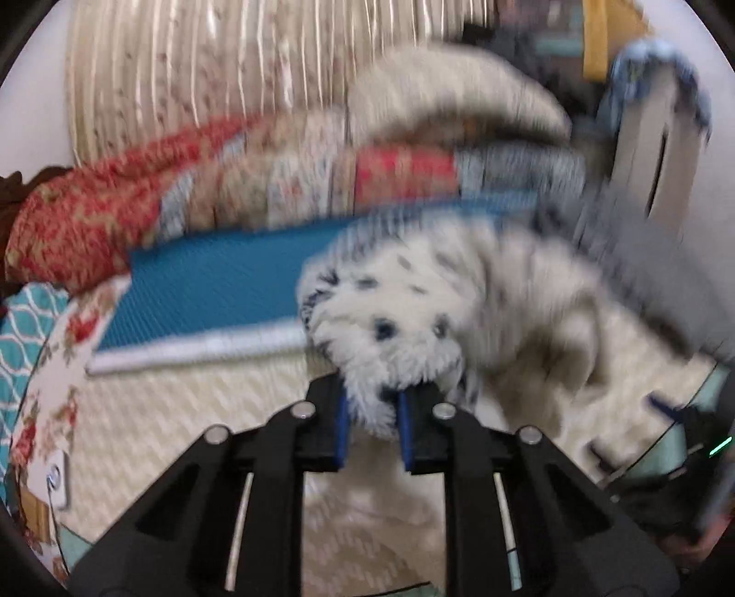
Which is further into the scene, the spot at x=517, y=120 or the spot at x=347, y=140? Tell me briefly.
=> The spot at x=347, y=140 is more distant.
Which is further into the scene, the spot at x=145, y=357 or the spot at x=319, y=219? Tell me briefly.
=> The spot at x=319, y=219 is more distant.
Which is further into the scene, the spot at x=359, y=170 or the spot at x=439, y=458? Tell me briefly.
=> The spot at x=359, y=170 is more distant.
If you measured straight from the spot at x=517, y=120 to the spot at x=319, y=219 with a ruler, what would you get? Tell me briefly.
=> It's about 558 mm.
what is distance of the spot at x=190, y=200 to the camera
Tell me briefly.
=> 503 mm.
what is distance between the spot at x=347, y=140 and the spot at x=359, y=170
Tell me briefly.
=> Looks like 227 mm.
